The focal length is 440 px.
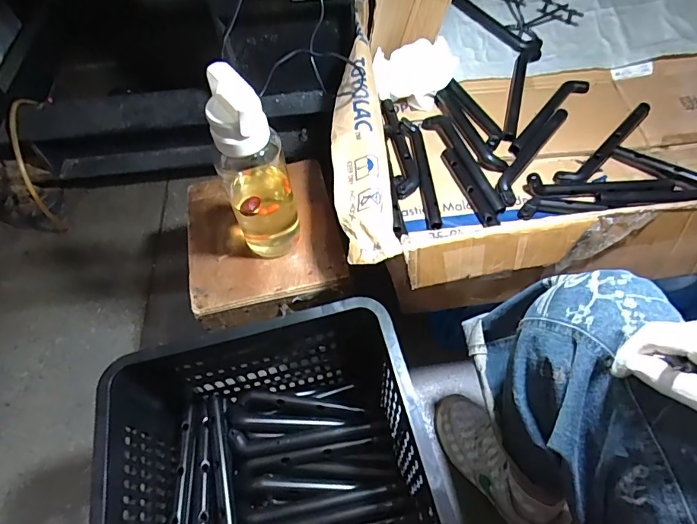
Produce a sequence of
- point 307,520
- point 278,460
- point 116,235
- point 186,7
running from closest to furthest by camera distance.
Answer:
point 307,520 < point 278,460 < point 116,235 < point 186,7

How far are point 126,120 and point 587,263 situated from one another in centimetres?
90.6

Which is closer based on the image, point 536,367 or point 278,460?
point 536,367

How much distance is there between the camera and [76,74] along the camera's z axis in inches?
53.65

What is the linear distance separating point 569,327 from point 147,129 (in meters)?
0.889

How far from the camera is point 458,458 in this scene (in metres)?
0.715

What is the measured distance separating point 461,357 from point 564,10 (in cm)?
71.3

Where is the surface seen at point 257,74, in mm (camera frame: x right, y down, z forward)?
(-187, -386, 898)

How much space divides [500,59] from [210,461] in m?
0.905

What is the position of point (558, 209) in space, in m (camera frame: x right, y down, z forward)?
(0.346, -0.087, 0.718)

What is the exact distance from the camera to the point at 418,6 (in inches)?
33.65

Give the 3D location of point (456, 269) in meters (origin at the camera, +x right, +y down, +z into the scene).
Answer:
(0.139, 0.010, 0.562)

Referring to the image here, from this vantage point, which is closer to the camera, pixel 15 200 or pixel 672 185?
pixel 672 185

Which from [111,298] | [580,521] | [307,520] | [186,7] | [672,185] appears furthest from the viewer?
[186,7]

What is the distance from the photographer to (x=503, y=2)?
0.919 metres

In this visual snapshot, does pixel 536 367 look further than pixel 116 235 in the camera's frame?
No

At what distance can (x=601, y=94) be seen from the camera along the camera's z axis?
842mm

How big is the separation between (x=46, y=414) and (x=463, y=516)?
76.5 centimetres

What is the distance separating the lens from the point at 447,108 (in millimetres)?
836

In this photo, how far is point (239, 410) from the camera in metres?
0.687

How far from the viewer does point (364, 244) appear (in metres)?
0.556

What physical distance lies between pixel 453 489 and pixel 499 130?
0.632 meters

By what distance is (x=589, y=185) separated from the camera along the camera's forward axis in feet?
2.405
